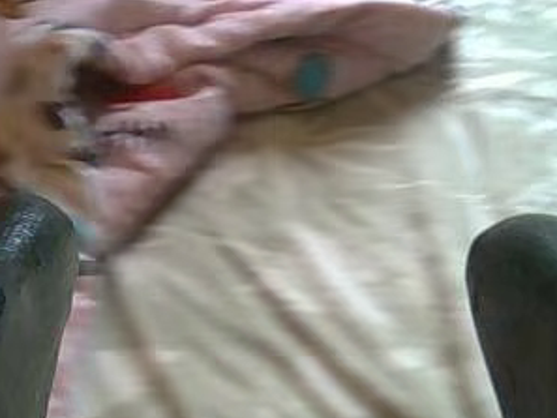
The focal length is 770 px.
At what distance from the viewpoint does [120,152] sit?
492 mm

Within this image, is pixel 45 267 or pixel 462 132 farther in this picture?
pixel 462 132

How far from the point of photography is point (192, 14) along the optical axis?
0.58 meters

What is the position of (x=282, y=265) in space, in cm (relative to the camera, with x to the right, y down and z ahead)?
(0.1, 3.7, 50.5)

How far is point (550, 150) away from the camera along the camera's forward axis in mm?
666

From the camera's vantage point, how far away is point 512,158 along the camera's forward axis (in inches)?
25.44

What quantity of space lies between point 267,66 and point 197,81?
0.219 feet

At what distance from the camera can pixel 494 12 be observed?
0.83 meters

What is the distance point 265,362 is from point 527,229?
363 mm

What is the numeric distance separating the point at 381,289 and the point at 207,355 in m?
0.13

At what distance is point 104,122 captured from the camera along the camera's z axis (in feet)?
1.63

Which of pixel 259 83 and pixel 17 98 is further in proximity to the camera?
pixel 259 83

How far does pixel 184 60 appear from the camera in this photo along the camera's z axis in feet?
1.81

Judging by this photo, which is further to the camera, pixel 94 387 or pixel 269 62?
pixel 269 62

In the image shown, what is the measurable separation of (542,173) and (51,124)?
401mm

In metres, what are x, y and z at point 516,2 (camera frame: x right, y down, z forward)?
(0.262, -0.229, 0.856)

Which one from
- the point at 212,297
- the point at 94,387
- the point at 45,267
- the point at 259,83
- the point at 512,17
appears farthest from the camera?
the point at 512,17

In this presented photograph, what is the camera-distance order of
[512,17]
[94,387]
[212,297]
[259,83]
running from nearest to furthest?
1. [94,387]
2. [212,297]
3. [259,83]
4. [512,17]

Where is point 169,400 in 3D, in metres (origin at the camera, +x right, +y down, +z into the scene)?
(-0.061, 0.106, 0.416)

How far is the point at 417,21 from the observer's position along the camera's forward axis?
662 millimetres

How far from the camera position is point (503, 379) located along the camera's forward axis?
9.8 centimetres

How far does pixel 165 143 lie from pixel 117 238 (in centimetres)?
7.9

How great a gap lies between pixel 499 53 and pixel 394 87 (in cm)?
15.0
